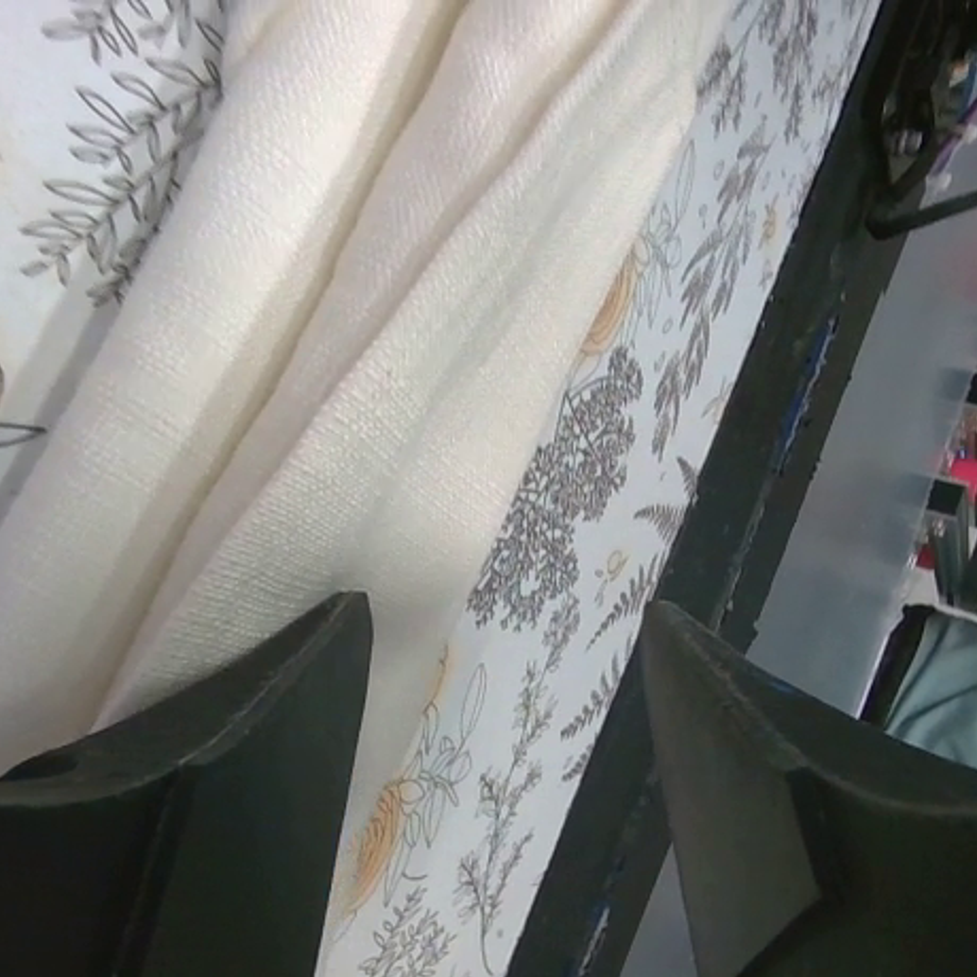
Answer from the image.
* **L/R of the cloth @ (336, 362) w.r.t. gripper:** left
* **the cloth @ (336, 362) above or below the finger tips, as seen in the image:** above
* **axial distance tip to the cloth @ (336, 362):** 16 millimeters
